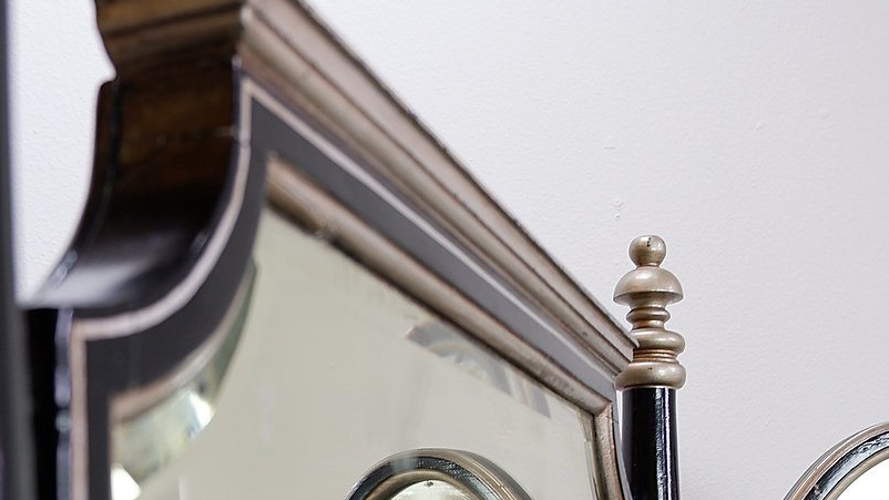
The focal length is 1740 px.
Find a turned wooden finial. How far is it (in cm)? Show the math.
Position in the image: (651, 317)
Edge pixels: (646, 235), (655, 386)
Span in the image = √((655 - 646)² + (386 - 235)²) = 151 px
Physical span ≈ 9.3 cm
Depth = focal length × physical span / span in the image = 1740 × 9.3 / 151 = 107.2 cm
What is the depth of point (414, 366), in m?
0.760
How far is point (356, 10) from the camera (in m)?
1.281
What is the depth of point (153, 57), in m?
0.649
